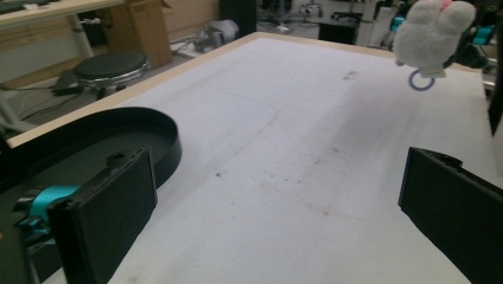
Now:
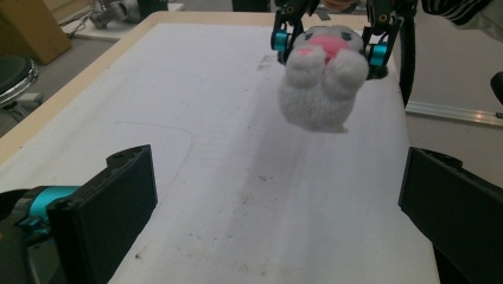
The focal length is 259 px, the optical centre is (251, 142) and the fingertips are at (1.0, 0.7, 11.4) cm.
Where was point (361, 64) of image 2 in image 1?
[470, 8]
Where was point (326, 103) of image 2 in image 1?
[436, 34]
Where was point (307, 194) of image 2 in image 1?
[378, 170]
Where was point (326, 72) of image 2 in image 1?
[440, 15]
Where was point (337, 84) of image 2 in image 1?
[447, 20]
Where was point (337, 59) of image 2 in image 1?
[450, 6]
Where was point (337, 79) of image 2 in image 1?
[448, 17]
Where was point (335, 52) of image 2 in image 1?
[448, 4]
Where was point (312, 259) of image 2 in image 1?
[375, 216]
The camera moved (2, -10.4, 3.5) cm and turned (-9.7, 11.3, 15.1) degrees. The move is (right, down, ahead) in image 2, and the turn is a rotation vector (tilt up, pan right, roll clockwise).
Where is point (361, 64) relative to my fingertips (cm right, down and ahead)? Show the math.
Match in image 1: (470, 8)
Lens distortion: small
Without the rotation = (470, 8) rotated by (9.7, -11.3, -15.1) degrees = (369, -79)
Parallax in y = -79 - 64 = -143 px
Pixels from centre = -79 - 142 = -221 px
Depth = (focal length × move down - pixels from centre × move ahead) / parallax = (259 × (-10.4) - (-221) × 3.5) / (-143) = (-2693.6 - (-773.5)) / (-143) = -1920.1 / (-143) = 13.4 cm
Right of the camera = (x - centre x) × depth / focal length = (361 - 251) × 13.4 / 259 = 5.7 cm
Down from the camera = (y - centre y) × depth / focal length = (64 - 142) × 13.4 / 259 = -4.0 cm
Offset = (right, down, depth) - fingertips = (5.7, -4.0, 13.4) - (1.0, 0.7, 11.4) = (4.7, -4.7, 2.0) cm
If I closed now, would that point be between the fingertips? no
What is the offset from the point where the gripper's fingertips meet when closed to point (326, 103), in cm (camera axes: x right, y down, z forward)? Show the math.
Match in image 1: (436, 34)
Lens distortion: small
Without the rotation = (436, 34) rotated by (9.7, -11.3, -15.1) degrees = (344, -46)
Parallax in y = -46 - 103 = -149 px
Pixels from centre = -46 - 142 = -188 px
Depth = (focal length × move down - pixels from centre × move ahead) / parallax = (259 × (-10.4) - (-188) × 3.5) / (-149) = (-2693.6 - (-658)) / (-149) = -2035.6 / (-149) = 13.7 cm
Right of the camera = (x - centre x) × depth / focal length = (326 - 251) × 13.7 / 259 = 4.0 cm
Down from the camera = (y - centre y) × depth / focal length = (103 - 142) × 13.7 / 259 = -2.1 cm
Offset = (right, down, depth) - fingertips = (4.0, -2.1, 13.7) - (1.0, 0.7, 11.4) = (3.0, -2.8, 2.3) cm
If I closed now, would that point be between the fingertips? no
